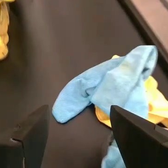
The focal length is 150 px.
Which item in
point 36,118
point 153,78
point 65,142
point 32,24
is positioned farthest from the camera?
point 32,24

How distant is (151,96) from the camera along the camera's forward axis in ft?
1.076

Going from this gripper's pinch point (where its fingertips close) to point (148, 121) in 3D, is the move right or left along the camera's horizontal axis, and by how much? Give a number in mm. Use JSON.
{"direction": "right", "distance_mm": 36}

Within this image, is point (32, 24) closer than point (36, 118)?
No

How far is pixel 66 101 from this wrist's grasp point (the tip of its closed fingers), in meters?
0.238

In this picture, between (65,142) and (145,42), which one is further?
(145,42)

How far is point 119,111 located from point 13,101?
12.63 inches

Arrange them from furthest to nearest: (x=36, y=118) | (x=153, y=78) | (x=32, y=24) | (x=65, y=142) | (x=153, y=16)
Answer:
(x=153, y=16), (x=32, y=24), (x=153, y=78), (x=65, y=142), (x=36, y=118)

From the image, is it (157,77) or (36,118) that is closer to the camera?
(36,118)

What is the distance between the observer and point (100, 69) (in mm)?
370

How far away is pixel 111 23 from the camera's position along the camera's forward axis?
478 millimetres

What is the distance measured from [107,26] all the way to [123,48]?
3.64 inches

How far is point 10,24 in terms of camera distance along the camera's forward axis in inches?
17.81

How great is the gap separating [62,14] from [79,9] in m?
0.063

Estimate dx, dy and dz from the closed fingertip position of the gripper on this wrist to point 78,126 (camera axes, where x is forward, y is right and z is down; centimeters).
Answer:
(23.1, -1.1, 7.7)

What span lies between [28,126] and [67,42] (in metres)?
0.395

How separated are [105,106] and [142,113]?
69 millimetres

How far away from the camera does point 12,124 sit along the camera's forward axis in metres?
0.329

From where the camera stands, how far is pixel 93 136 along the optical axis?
33.5 cm

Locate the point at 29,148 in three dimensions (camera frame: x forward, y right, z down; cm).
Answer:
(6.1, -2.3, 2.7)

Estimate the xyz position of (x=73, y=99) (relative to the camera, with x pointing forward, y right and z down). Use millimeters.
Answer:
(346, -25, 36)

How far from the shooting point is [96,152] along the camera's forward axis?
321mm

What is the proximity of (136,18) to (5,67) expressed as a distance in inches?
16.13

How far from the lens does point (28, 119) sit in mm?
77

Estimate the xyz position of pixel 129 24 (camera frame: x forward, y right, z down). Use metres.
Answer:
(0.481, 0.136, -0.183)

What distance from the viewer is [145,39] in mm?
457

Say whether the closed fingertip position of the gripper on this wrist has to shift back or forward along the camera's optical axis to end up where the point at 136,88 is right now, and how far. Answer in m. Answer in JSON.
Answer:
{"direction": "forward", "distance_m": 0.205}
